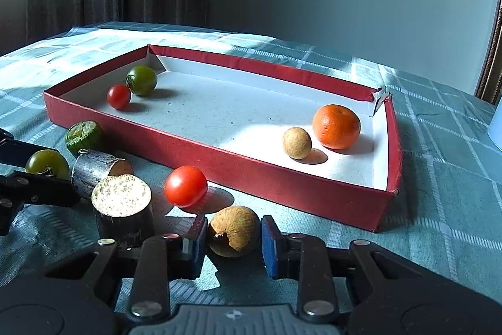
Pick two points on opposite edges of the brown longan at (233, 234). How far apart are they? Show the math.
Physical size: about 2.6 cm
Edges: (232, 258), (236, 205)
Apparent size = sqrt((236 - 232)^2 + (258 - 205)^2) = 53 px
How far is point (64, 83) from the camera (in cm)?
26.9
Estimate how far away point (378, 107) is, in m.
0.307
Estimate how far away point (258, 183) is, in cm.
19.0
